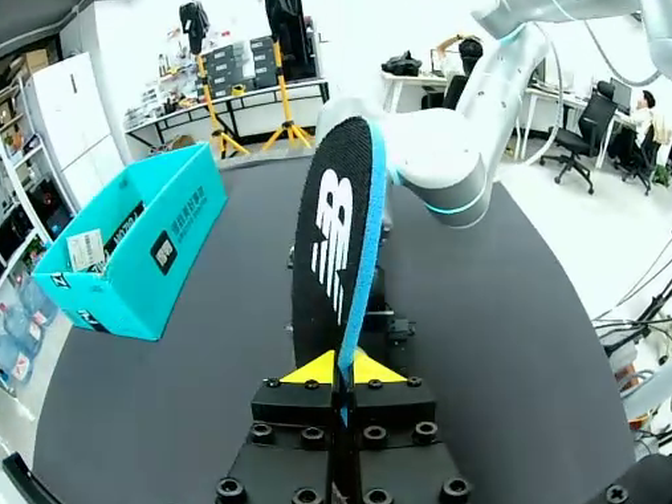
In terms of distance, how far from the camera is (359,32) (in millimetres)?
2135

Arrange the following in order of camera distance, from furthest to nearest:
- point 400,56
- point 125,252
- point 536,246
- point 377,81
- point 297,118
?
point 297,118, point 377,81, point 400,56, point 536,246, point 125,252

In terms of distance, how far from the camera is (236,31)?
2099 mm

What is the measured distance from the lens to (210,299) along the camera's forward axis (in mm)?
427

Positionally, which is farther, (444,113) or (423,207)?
(423,207)

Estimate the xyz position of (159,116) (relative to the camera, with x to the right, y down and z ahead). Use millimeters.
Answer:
(-1931, -1456, 2340)

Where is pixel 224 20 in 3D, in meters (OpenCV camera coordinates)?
(-1.191, -2.395, 1.999)

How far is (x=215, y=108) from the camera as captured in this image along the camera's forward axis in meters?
2.69

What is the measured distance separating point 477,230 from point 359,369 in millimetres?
476

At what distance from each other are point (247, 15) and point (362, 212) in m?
3.19

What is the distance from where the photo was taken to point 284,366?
13.13 inches

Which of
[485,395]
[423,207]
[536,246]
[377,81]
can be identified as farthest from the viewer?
[377,81]

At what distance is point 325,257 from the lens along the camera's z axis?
0.13 metres

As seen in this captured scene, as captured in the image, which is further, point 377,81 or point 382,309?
point 377,81

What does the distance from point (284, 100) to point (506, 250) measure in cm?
215.0

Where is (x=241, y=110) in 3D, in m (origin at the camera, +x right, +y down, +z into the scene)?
(-1.073, -1.581, 2.747)

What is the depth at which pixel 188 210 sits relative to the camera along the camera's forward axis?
482 millimetres

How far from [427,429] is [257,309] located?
1.215 feet

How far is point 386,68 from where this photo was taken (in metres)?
2.15

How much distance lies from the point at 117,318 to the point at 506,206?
77.4cm

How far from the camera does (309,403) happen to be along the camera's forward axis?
0.07 metres

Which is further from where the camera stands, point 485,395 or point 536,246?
point 536,246
